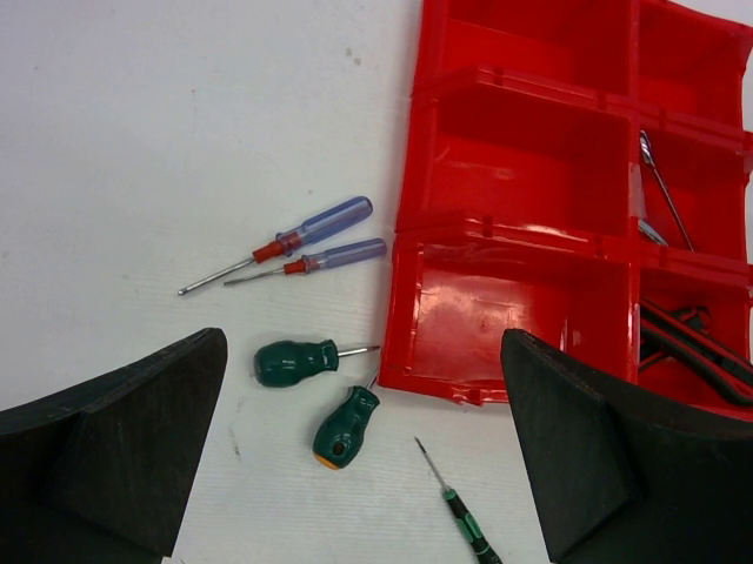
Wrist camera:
Query: can you tell me if the bin at (406, 235) is down or up from the wrench at (647, 150) in the picture?
(A) down (B) up
Result: (A) down
Query: Compared to the bin at (406, 235), is the wrench at (647, 150) more to the left or to the right in this photo?
(A) right (B) left
Result: (A) right
